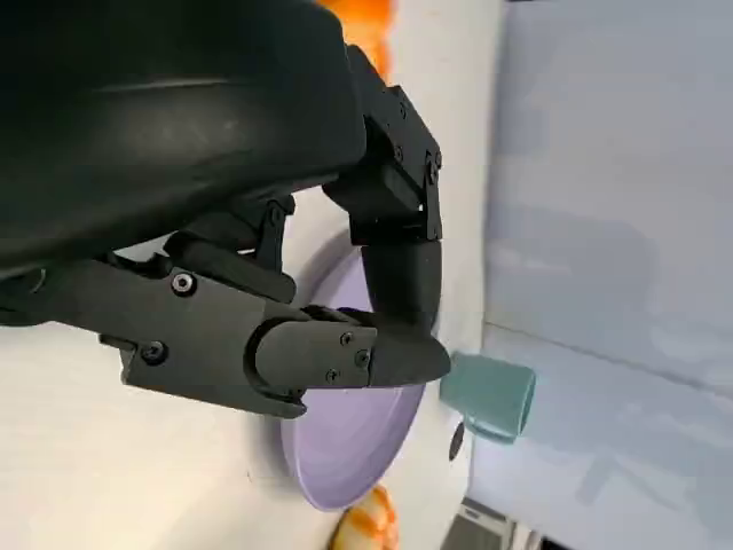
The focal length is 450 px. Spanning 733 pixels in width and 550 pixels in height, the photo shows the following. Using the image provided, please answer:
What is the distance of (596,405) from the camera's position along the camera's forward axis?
0.599m

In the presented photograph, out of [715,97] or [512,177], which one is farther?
[512,177]

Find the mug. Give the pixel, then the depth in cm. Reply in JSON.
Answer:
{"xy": [494, 395], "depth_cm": 50.4}

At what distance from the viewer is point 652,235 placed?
0.480m

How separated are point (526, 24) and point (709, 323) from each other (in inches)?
14.80

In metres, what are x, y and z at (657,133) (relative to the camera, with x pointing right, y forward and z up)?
(0.282, 0.441, 0.142)

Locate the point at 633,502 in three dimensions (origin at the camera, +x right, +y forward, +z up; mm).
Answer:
(361, 616, -313)

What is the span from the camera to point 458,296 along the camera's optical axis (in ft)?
1.753

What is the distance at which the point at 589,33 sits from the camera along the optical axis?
1.446 ft

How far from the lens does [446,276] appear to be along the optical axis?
481 millimetres

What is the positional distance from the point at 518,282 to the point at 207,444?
0.471 metres

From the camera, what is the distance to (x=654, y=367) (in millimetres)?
534

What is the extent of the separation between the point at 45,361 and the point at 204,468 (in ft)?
0.340

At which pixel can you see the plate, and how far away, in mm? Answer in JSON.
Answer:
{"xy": [344, 448], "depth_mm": 343}

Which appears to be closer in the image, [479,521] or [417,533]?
[417,533]

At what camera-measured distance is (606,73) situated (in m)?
0.446

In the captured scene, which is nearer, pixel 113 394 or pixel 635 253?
pixel 113 394

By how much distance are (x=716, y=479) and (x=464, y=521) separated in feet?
3.404

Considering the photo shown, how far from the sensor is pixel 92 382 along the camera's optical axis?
6.35 inches
